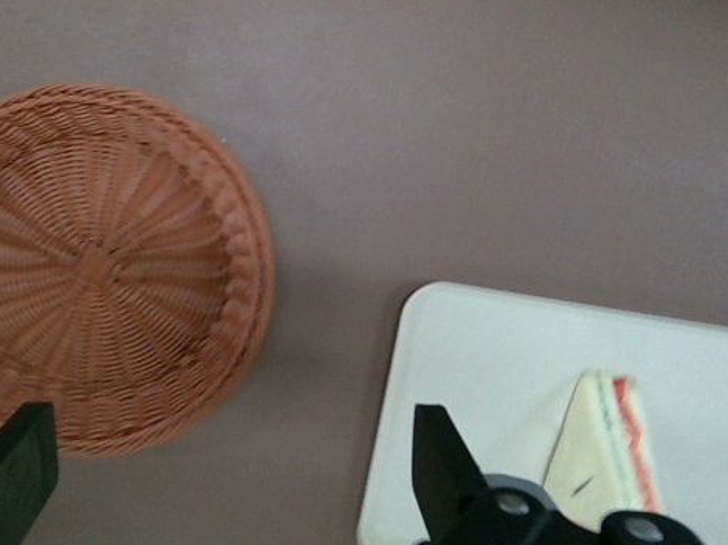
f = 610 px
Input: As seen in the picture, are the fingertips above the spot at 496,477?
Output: Yes.
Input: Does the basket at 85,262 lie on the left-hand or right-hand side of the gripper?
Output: Left.
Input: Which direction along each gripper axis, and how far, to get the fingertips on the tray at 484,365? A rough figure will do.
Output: 0.20 meters to the right, 0.15 meters down, 0.37 meters forward.
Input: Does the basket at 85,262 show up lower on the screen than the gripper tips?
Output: No.
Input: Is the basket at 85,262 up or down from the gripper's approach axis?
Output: Down.
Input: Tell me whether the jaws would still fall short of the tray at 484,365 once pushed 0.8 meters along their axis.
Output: No.
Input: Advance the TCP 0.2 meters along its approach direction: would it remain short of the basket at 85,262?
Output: Yes.
